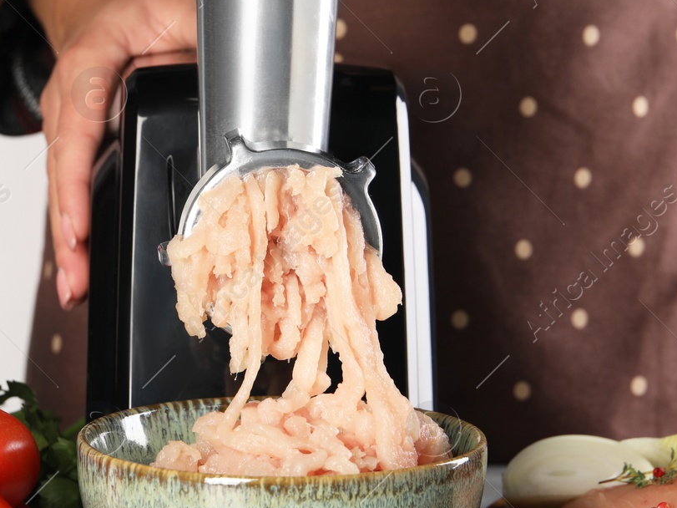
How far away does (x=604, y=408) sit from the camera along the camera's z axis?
3.74 feet

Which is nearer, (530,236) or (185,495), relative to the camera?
(185,495)

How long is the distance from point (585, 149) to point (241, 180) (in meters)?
0.57

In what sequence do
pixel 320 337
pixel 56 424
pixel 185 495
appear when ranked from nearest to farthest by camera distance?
pixel 185 495, pixel 320 337, pixel 56 424

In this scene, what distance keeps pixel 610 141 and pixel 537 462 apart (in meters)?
0.41

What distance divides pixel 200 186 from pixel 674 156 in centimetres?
64

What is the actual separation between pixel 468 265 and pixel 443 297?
4cm

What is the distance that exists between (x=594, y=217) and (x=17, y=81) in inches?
21.9

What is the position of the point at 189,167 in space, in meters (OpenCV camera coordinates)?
(-0.10, -0.06, 0.75)

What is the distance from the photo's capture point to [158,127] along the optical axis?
0.75 metres

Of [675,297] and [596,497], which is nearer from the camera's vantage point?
[596,497]

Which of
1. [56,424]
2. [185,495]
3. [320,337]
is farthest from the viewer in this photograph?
[56,424]

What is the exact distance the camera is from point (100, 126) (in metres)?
0.91

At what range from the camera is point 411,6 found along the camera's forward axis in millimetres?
1098

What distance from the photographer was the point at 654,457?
856mm

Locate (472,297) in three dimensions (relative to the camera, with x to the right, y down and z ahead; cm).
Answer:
(12, 4, 111)

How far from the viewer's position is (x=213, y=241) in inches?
25.5

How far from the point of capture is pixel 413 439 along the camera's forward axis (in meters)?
0.65

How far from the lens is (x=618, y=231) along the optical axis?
113cm

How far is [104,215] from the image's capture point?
2.67 ft

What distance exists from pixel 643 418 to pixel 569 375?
0.28 ft

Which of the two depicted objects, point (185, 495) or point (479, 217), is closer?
point (185, 495)

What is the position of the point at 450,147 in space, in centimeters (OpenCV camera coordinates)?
(10, -10, 109)
